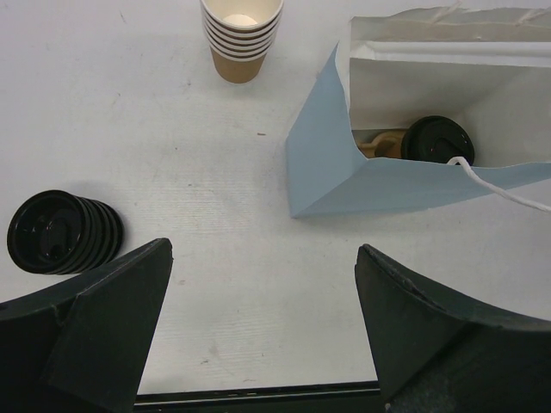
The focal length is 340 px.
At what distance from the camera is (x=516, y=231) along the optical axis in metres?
0.52

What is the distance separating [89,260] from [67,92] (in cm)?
24.0

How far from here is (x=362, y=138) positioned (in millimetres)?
470

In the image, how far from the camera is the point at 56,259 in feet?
1.18

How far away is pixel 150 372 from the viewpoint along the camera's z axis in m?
0.42

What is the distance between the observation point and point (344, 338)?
18.33 inches

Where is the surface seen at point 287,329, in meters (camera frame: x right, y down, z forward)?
(0.019, 0.161, 0.456)

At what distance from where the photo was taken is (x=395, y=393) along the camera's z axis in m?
0.10

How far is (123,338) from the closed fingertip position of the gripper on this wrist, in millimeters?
66

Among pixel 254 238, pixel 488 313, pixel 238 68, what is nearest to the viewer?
pixel 488 313

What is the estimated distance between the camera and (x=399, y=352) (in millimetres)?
96

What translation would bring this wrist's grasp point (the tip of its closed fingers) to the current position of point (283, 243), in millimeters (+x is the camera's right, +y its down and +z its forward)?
(19, 28, 321)

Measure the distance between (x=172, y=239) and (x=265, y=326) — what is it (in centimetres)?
17.0

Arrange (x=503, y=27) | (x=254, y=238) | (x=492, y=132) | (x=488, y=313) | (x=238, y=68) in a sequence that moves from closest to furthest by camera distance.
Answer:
(x=488, y=313) → (x=503, y=27) → (x=492, y=132) → (x=238, y=68) → (x=254, y=238)

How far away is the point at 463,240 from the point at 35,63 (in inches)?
25.86

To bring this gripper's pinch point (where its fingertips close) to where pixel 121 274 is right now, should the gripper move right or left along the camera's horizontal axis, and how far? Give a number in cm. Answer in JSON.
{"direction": "left", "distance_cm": 4.1}

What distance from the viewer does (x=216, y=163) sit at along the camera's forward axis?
470 millimetres

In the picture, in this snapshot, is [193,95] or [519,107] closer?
[519,107]

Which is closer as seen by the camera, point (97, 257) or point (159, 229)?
point (97, 257)

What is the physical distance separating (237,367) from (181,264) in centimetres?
15.4

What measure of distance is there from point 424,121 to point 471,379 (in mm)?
382

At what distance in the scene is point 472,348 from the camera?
6.0 cm

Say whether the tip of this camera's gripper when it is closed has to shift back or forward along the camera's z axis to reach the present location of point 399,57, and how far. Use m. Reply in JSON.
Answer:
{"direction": "forward", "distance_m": 0.143}

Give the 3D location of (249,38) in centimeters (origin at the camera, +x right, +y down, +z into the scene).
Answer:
(-2.6, -18.2, 35.6)

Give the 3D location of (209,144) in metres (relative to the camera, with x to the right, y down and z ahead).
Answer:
(-0.089, -0.091, 0.472)

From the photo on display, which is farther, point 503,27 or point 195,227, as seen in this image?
point 195,227

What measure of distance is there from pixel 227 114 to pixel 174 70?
98 millimetres
